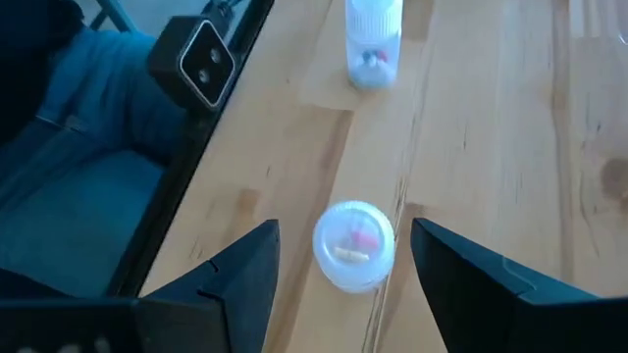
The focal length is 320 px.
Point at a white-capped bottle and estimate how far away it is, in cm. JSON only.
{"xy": [374, 15], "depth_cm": 17.3}
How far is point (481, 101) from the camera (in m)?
0.207
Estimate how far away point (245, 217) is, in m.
0.196
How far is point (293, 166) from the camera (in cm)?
20.5
